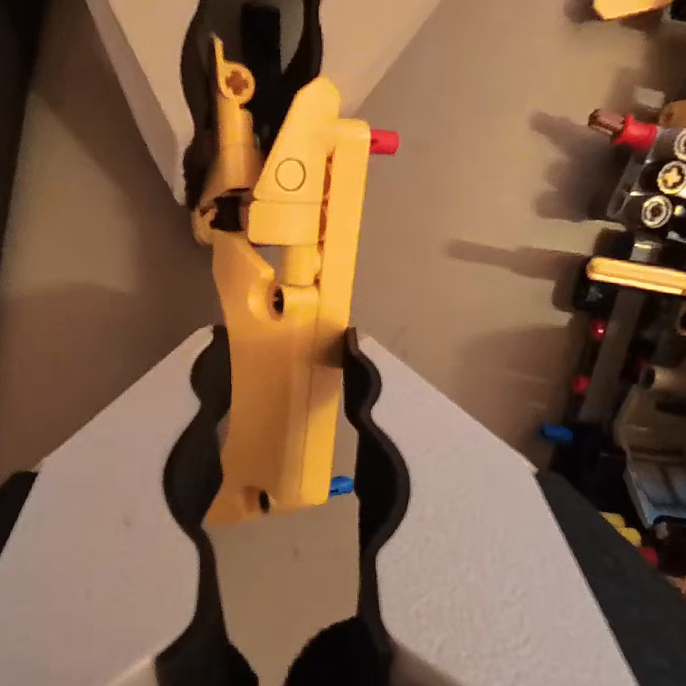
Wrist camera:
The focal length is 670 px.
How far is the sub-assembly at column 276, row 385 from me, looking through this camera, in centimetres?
14.3 cm.
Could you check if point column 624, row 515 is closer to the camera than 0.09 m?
No.
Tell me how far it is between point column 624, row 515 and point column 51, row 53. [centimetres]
19.1 cm.
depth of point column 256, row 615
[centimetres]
20.6 cm.
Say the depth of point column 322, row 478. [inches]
5.9 in.
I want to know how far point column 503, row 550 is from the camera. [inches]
3.2 in.
